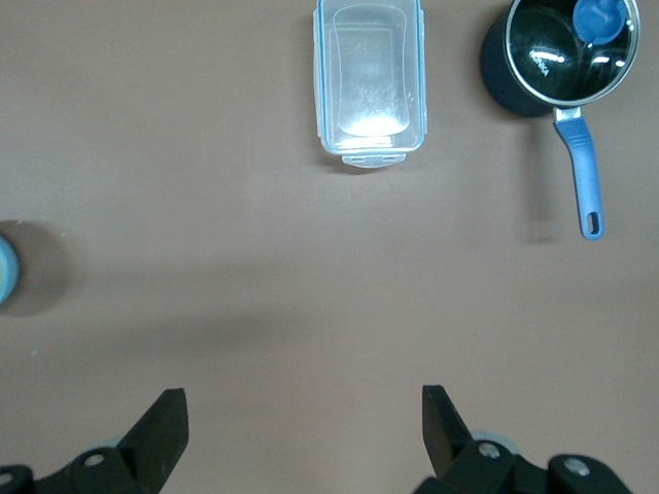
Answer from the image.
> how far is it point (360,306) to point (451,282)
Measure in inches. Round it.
~6 in
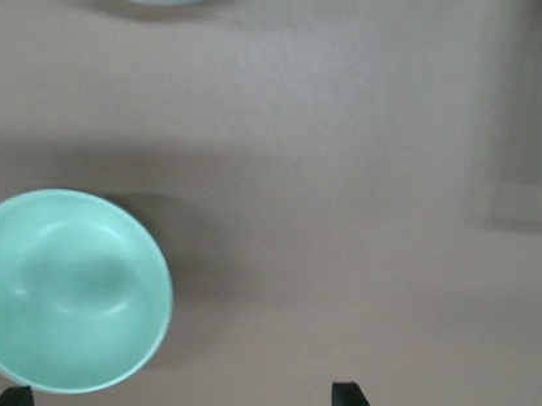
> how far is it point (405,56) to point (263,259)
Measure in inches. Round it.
~7 in
